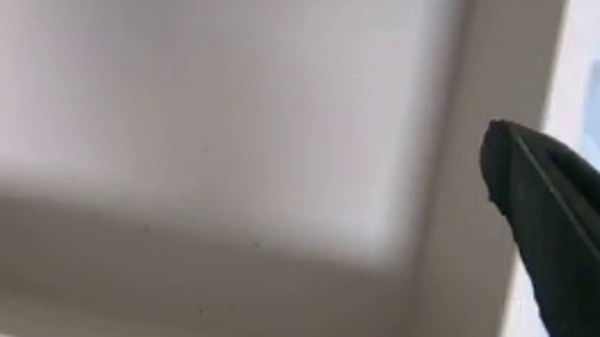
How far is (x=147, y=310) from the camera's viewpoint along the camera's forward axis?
0.524 meters

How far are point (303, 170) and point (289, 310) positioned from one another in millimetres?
98

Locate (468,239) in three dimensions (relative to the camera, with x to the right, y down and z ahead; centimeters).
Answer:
(9.4, 4.1, 46.3)

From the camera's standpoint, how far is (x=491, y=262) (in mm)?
428

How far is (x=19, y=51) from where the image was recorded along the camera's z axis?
495 mm

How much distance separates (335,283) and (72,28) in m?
0.255

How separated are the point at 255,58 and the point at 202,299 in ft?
0.567

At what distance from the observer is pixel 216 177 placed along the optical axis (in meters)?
0.525

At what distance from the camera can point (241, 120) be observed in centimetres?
53.0

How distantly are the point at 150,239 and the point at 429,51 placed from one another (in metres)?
0.233

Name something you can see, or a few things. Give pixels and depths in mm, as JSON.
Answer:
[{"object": "pulled-out drawer", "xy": [520, 92], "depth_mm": 419}]

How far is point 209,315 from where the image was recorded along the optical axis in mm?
531

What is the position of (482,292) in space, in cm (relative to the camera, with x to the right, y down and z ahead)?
(9.6, 6.7, 43.5)

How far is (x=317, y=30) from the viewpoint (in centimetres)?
53.5

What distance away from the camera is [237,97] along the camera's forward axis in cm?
52.9
